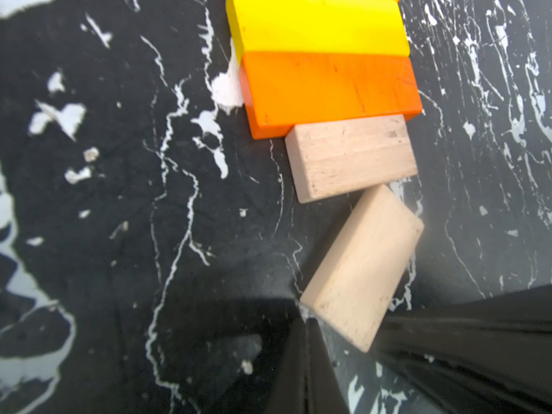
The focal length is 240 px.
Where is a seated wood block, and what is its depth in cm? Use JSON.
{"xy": [350, 157], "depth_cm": 10.3}
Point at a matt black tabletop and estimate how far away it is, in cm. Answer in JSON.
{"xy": [117, 245], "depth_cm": 8.1}
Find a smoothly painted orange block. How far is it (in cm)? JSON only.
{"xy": [331, 89], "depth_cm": 10.3}
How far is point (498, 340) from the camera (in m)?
0.072
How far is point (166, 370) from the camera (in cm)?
8.2
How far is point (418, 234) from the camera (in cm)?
11.0
